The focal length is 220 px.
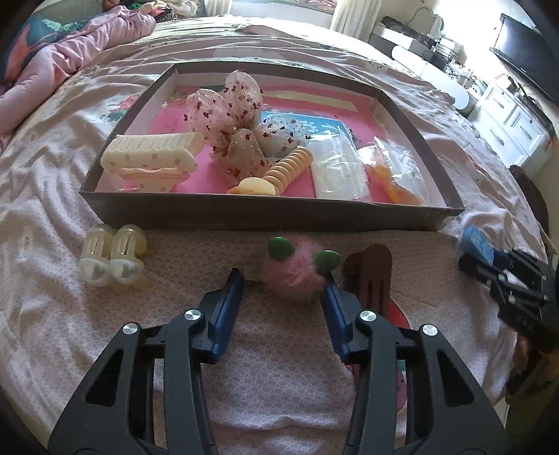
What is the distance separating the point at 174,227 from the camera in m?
0.120

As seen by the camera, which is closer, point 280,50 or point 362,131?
point 362,131

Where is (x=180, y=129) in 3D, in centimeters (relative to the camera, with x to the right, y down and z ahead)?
(-9.6, -9.1, 17.9)

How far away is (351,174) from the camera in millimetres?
153

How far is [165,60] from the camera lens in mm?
295

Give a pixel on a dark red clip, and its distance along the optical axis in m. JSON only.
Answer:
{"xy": [370, 277], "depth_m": 0.118}

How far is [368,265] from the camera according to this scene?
0.120 metres

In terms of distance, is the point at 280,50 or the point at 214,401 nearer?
the point at 214,401

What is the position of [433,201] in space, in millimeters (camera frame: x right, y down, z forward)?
(159, -23, 180)

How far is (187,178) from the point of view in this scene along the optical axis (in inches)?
5.27

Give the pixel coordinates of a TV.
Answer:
[528, 46]

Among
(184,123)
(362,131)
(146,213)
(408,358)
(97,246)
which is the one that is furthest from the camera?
(362,131)

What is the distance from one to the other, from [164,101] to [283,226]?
0.699 ft

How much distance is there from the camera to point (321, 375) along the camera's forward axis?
0.306ft

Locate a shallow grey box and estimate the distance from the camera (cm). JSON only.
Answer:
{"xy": [266, 214], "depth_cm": 11.9}

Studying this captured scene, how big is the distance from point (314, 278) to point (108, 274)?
109 millimetres

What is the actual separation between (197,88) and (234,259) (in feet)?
0.788

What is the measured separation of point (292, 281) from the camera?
0.337 feet

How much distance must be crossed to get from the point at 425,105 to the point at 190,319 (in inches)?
23.66

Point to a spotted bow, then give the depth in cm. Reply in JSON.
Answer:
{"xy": [231, 116], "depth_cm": 15.4}

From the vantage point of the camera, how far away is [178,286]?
0.104 meters
